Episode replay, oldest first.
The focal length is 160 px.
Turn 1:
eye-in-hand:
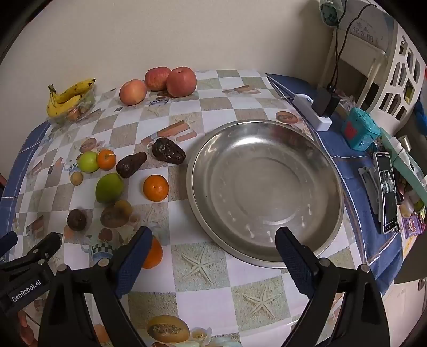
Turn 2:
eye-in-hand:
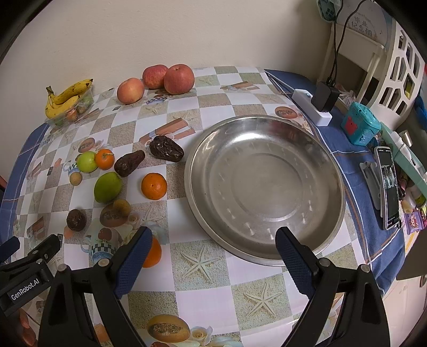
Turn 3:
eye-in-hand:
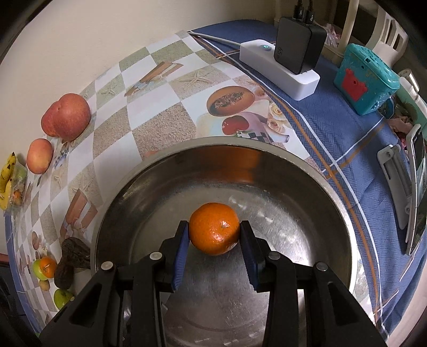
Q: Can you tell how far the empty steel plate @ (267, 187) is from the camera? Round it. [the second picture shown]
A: About 0.22 m.
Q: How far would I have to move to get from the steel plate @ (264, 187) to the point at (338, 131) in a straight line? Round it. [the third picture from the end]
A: About 0.28 m.
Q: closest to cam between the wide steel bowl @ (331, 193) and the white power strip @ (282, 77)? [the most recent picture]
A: The wide steel bowl.
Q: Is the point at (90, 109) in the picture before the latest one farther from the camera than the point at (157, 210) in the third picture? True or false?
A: True.
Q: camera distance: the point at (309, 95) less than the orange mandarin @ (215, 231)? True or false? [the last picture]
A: False.
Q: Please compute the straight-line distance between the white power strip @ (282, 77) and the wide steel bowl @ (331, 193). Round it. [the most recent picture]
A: About 0.14 m.
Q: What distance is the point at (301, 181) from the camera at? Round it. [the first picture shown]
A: About 0.24 m.
